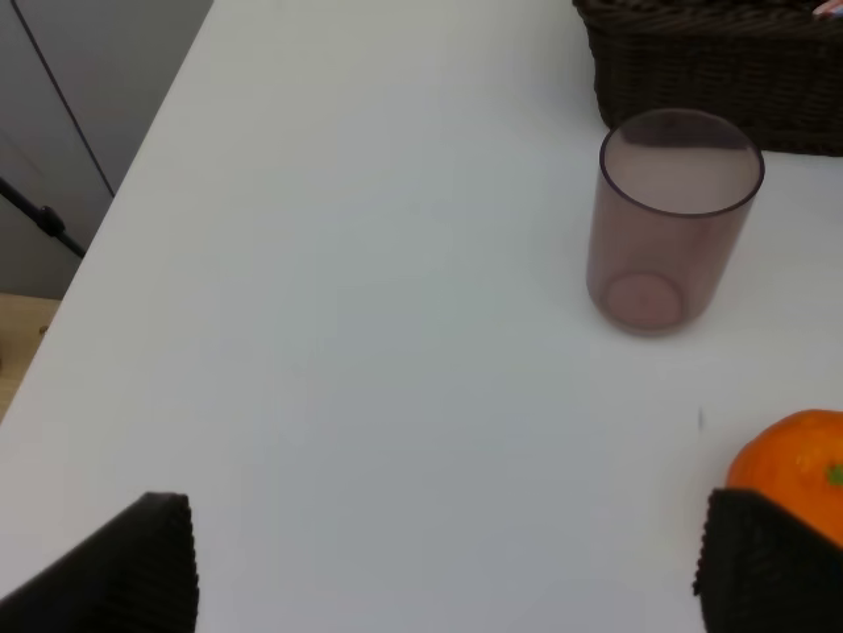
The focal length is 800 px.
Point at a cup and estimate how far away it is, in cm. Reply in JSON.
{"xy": [680, 177], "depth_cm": 36.6}
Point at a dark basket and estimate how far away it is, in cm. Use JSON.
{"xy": [759, 65], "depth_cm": 38.6}
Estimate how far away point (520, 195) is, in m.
0.453
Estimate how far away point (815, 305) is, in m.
0.396
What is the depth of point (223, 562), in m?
0.337
